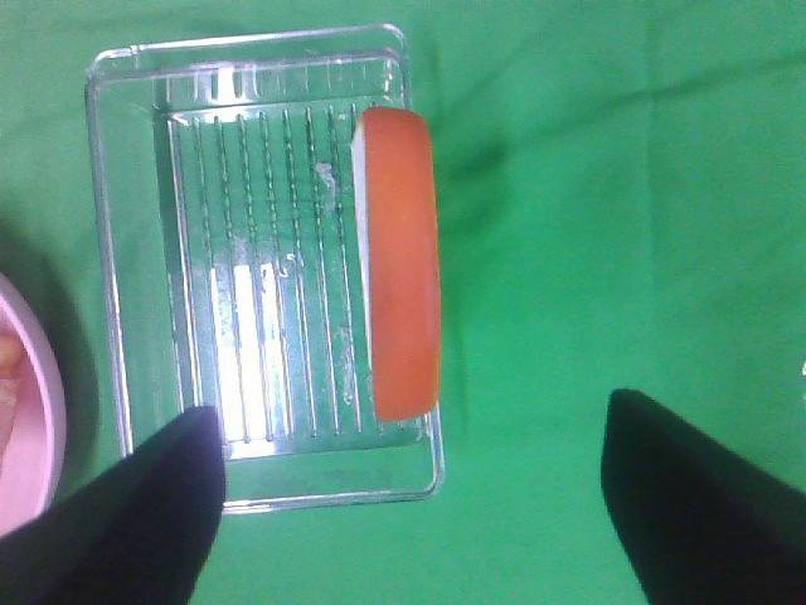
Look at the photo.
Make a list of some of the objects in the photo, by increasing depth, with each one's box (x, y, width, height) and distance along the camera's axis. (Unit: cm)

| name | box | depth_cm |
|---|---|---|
| brown food item | [0, 335, 23, 129] | 29.7 |
| pink bowl | [0, 274, 65, 262] | 29.9 |

